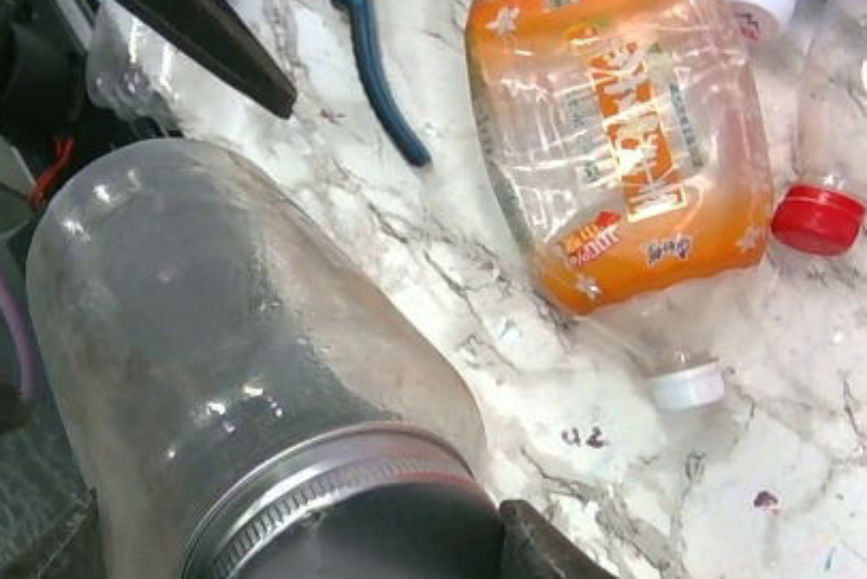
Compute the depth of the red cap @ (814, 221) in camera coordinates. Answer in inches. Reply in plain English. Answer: The range from the camera to the red cap @ (814, 221) is 13.0 inches.
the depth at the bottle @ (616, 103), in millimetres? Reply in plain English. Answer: The distance between the lens and the bottle @ (616, 103) is 341 millimetres.
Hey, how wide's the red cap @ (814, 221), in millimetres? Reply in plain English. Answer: To grasp the red cap @ (814, 221), the gripper must open about 31 millimetres.
